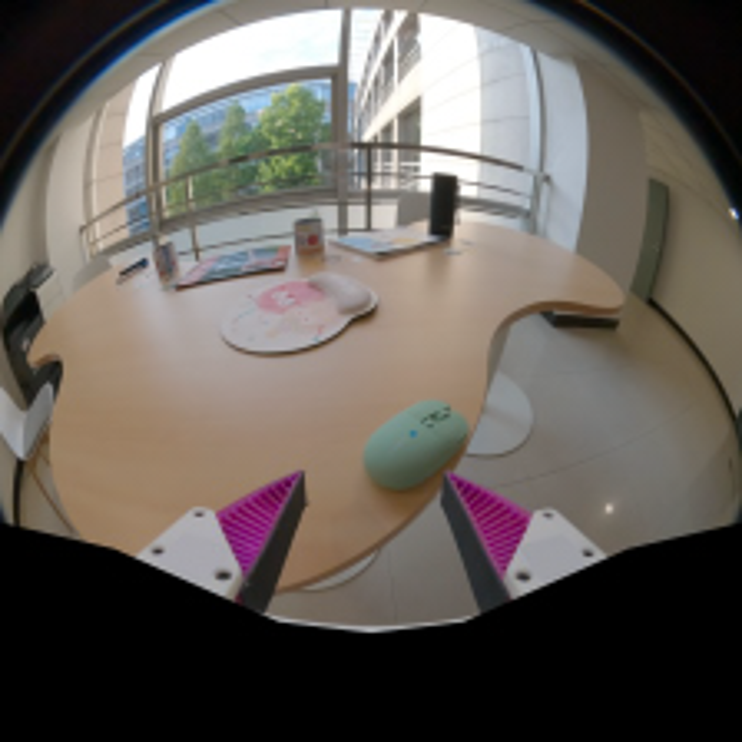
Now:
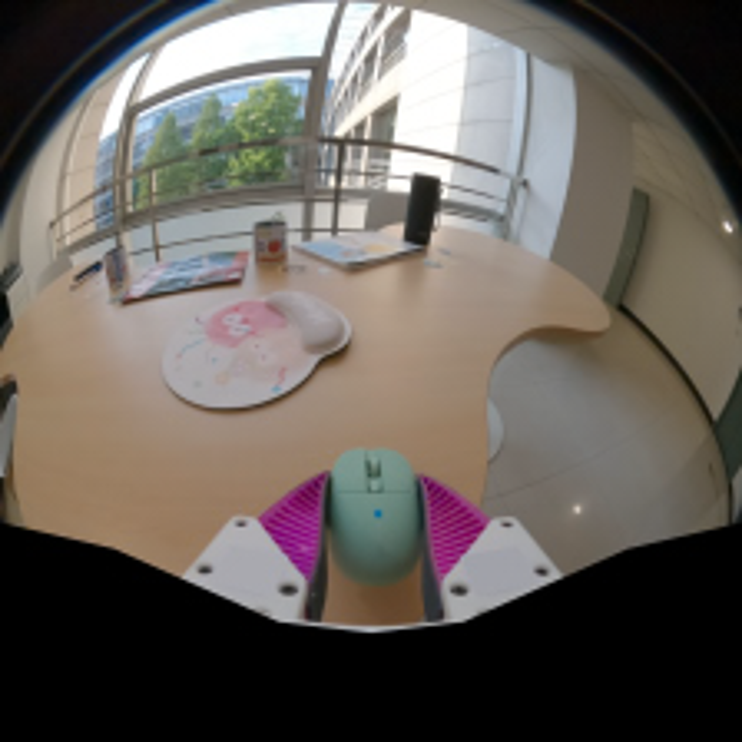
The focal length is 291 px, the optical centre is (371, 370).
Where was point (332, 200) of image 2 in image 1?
[365, 202]
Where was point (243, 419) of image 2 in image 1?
[289, 359]
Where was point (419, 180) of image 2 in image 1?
[438, 179]
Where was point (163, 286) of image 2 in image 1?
[215, 274]
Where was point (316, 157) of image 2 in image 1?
[346, 161]
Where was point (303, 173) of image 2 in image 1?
[335, 177]
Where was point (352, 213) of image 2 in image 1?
[384, 213]
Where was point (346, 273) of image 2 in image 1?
[376, 260]
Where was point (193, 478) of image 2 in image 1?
[245, 399]
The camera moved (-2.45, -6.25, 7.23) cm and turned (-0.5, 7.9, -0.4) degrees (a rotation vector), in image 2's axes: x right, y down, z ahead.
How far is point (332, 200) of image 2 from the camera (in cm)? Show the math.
Match in image 1: (365, 202)
Lens distortion: too large to triangulate
Estimated depth ≈ 164.1 cm
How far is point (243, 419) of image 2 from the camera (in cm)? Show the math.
Match in image 1: (289, 359)
Lens distortion: too large to triangulate
Estimated depth ≈ 25.3 cm
